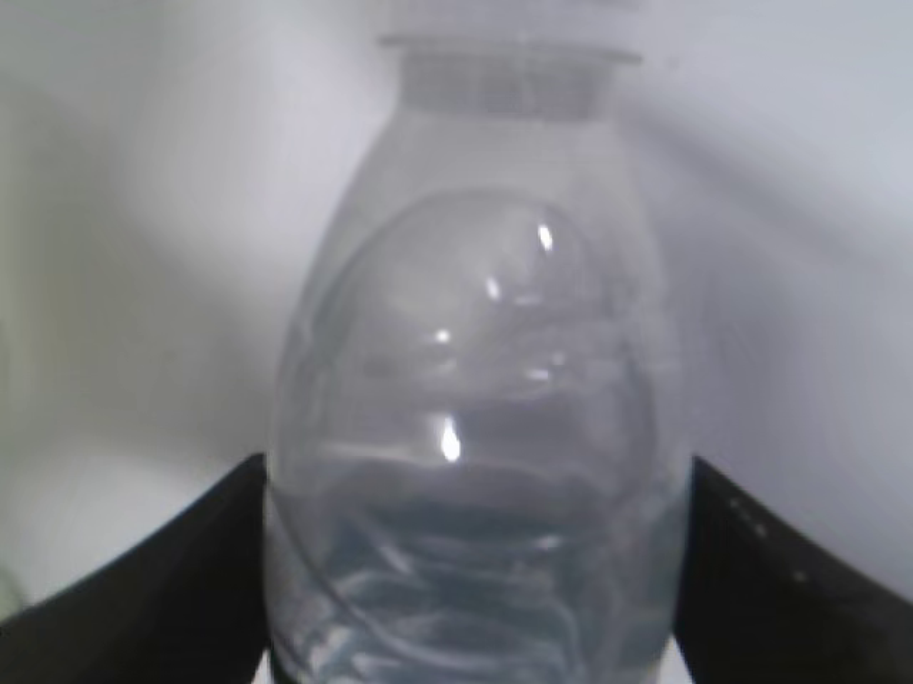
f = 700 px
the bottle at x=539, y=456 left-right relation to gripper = right
